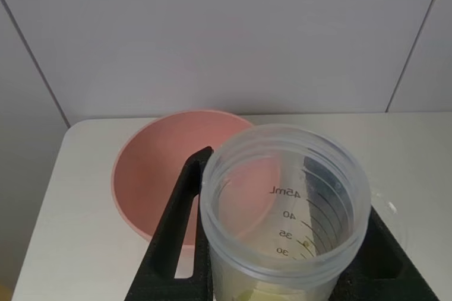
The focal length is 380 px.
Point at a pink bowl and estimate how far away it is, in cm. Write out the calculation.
Pixel: (182, 132)
Edge pixels: (119, 212), (211, 109)
Size in pixels = sqrt((211 - 119)**2 + (212 - 109)**2) = 138 px
Physical size ~ 13.4 cm
Distance from the camera = focal length * physical size / size in pixels = 380 * 13.4 / 138 = 36.9 cm
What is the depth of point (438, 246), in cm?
37.1
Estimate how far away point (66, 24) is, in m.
0.365
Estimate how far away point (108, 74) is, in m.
0.418
